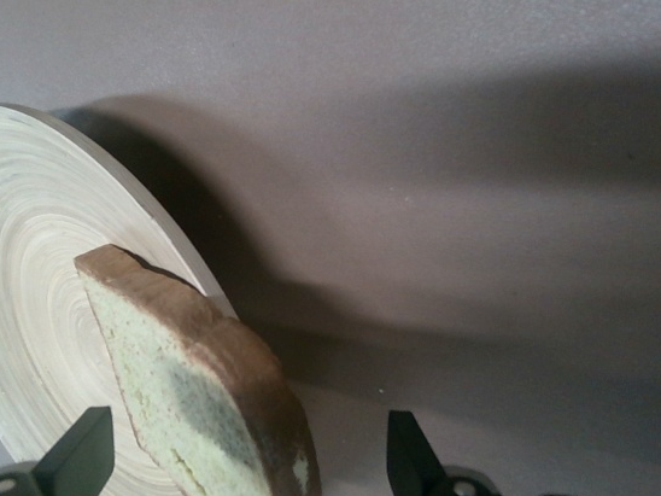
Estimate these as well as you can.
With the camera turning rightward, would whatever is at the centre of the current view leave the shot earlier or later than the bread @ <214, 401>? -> Later
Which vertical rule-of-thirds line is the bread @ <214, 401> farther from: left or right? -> Right
